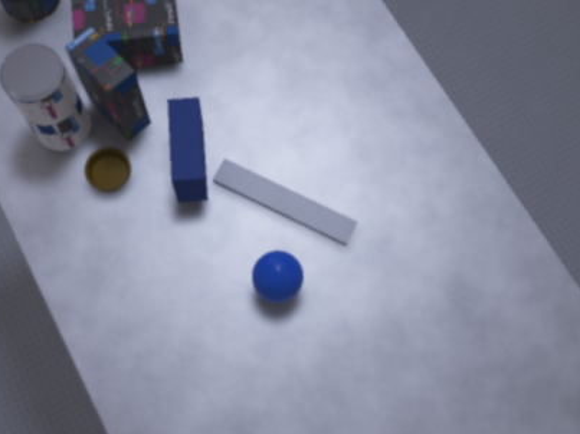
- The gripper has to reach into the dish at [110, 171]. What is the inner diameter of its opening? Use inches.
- Approximately 1.8 inches
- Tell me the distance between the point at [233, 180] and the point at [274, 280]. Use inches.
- Approximately 5.7 inches
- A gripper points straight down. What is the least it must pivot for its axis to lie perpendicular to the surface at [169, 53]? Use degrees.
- Approximately 90 degrees
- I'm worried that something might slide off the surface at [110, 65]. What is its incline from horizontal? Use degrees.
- Approximately 0 degrees
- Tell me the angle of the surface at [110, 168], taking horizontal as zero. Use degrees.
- Approximately 0 degrees
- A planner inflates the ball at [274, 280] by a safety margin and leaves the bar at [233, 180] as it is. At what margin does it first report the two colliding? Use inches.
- Approximately 1.9 inches
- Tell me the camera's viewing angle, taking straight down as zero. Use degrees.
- Approximately 20 degrees
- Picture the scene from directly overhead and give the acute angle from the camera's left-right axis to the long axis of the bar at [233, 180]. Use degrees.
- Approximately 26 degrees
